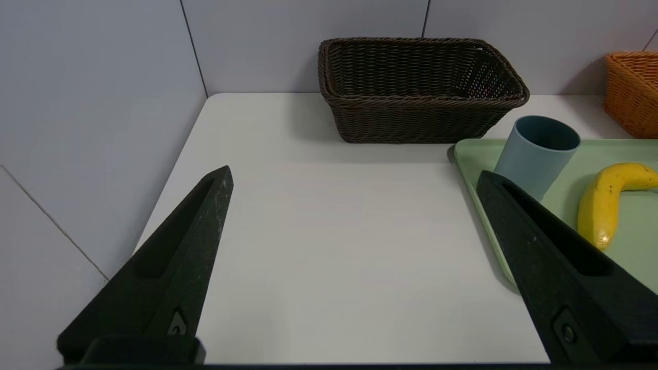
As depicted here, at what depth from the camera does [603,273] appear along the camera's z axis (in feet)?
0.257

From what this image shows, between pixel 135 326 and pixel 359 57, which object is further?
pixel 359 57

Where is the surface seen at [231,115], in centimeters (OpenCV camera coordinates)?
(-17.6, -13.1, 59.9)

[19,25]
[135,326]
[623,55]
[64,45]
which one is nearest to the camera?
[135,326]

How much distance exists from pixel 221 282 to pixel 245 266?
0.101ft

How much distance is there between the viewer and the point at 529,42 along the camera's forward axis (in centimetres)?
58.4

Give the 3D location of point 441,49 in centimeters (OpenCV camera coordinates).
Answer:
(19.9, -24.2, 57.8)

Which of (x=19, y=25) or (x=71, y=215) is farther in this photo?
(x=71, y=215)

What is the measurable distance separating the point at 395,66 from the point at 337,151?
20.5 centimetres

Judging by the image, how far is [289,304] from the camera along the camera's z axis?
0.346 meters

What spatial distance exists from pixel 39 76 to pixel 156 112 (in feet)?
0.637

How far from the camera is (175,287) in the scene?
0.075 meters

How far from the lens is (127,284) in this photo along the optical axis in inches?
2.82

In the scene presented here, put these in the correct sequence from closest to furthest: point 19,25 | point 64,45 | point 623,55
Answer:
point 19,25 → point 64,45 → point 623,55

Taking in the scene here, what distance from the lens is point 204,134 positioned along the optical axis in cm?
55.8

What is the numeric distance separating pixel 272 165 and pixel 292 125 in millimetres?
109

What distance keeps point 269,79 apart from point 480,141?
39.7 cm

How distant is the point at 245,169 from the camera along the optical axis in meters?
0.497

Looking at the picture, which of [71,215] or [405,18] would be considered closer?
[71,215]

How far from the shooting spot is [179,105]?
1.771ft

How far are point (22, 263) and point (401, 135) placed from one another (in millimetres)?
466

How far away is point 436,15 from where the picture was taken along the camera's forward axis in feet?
1.816

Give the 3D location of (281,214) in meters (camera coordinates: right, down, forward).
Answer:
(-0.061, 0.035, 0.434)
